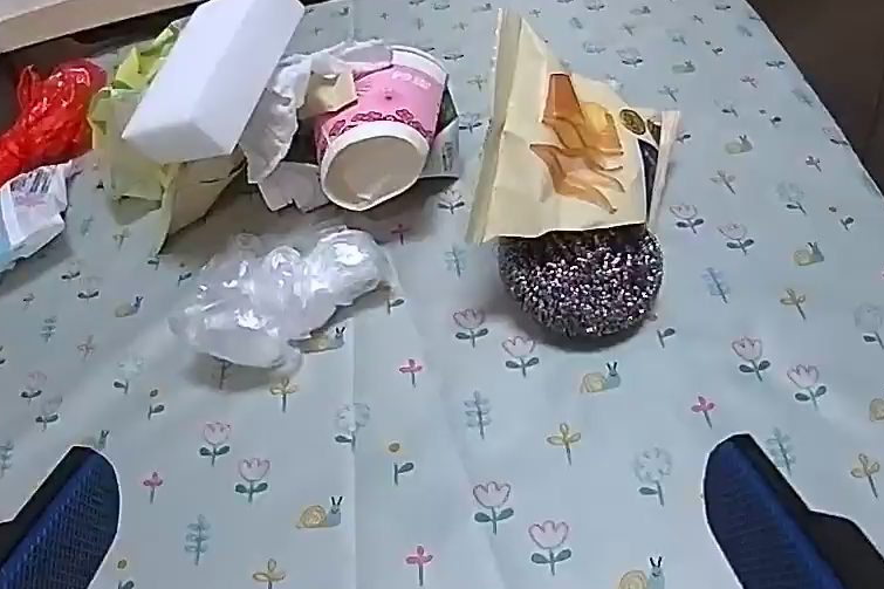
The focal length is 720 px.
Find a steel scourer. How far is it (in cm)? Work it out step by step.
Location: (580, 283)
Endpoints: (577, 232), (587, 345)
Size in the image = √((587 - 577)² + (345 - 232)²) = 113 px
Real size ≈ 5.2 cm
Distance from the camera = focal length · real size / size in the image = 720 · 5.2 / 113 = 33.1 cm
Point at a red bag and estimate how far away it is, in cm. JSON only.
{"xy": [29, 131], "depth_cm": 52.5}
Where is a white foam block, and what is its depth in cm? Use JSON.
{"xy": [217, 84], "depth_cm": 34.5}
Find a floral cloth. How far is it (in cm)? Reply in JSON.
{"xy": [404, 529], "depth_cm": 28.1}
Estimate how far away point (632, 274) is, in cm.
31.9
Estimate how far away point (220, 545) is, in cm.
28.8
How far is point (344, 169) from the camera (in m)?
0.375
